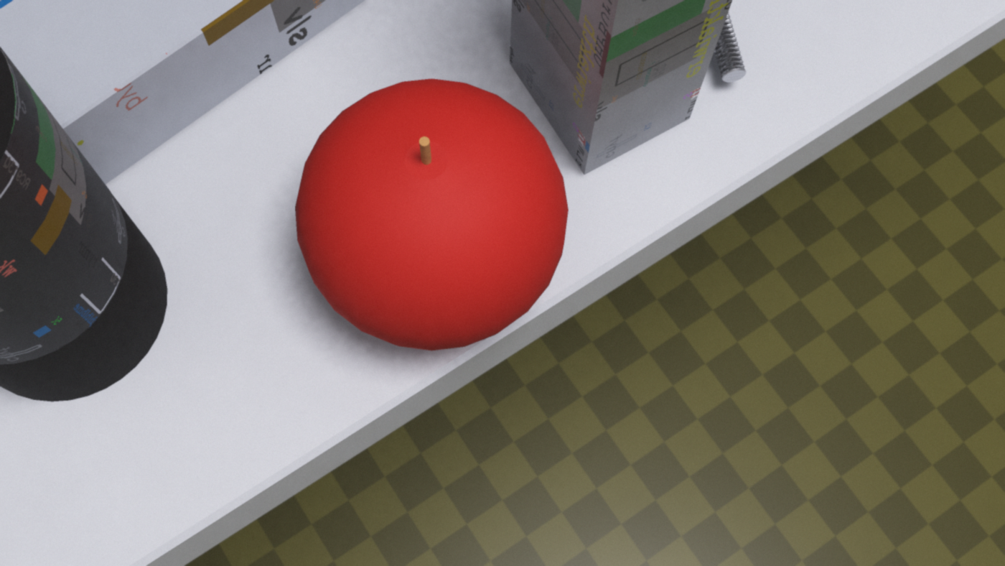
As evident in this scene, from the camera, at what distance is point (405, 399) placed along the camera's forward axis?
0.326 metres

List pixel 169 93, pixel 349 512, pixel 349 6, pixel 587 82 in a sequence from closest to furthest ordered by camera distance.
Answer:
pixel 587 82 → pixel 169 93 → pixel 349 6 → pixel 349 512

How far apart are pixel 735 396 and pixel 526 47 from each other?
2.187 feet

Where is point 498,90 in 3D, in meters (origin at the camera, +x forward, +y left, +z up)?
(0.359, 0.001, 0.062)

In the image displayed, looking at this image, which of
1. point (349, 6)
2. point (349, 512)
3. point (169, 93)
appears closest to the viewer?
point (169, 93)

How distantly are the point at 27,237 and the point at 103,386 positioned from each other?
3.52 inches

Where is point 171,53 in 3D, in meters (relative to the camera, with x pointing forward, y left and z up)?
(0.319, 0.095, 0.066)

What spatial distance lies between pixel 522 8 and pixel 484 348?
0.329 ft

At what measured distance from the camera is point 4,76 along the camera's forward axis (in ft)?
0.730

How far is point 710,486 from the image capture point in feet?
3.039

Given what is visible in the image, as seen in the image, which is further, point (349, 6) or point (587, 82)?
point (349, 6)

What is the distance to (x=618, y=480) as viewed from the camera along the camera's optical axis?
92.7 centimetres

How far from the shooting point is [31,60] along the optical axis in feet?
1.039

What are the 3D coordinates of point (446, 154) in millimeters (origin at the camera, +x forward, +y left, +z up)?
(275, 14, 32)

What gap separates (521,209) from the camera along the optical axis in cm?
27.9

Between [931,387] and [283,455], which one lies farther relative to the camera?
[931,387]

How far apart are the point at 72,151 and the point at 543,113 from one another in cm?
14.9

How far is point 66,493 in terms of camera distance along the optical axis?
313 millimetres

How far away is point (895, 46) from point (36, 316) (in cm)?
27.5

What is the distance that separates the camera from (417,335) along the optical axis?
11.36 inches

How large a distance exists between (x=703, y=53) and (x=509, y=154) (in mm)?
73

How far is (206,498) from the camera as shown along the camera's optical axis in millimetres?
314
